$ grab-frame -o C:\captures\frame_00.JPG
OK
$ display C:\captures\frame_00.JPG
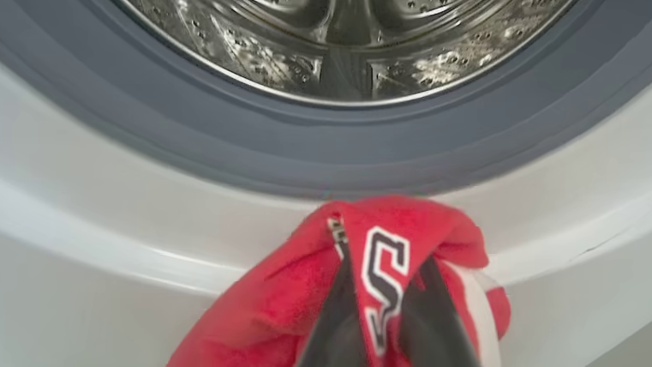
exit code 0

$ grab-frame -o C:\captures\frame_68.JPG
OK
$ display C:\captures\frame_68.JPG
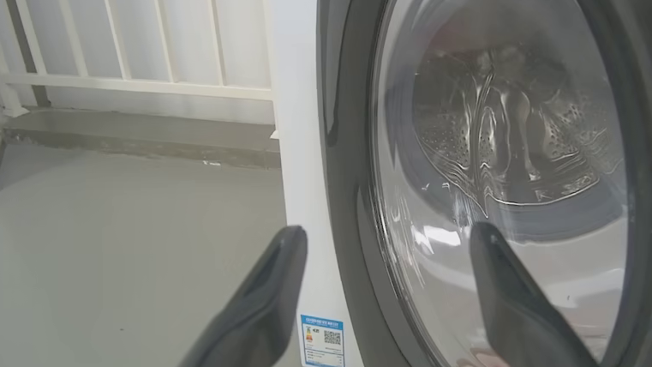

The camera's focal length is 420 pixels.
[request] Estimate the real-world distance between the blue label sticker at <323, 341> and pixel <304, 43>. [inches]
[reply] 16.9
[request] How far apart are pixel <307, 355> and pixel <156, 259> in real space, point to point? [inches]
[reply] 18.8
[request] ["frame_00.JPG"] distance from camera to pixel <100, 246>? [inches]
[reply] 9.8
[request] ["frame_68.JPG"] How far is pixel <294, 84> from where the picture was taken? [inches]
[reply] 17.9
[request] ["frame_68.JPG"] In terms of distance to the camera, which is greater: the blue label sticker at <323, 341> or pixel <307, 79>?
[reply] blue label sticker at <323, 341>
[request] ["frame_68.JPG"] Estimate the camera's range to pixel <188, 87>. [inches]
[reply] 53.8
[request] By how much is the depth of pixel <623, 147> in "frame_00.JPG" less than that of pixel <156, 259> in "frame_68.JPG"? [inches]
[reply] 31.0
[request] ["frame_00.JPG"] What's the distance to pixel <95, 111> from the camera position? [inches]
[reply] 7.5
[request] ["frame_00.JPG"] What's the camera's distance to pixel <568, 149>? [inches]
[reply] 7.6
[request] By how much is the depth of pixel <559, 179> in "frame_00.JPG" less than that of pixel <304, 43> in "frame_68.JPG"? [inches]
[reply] 8.6
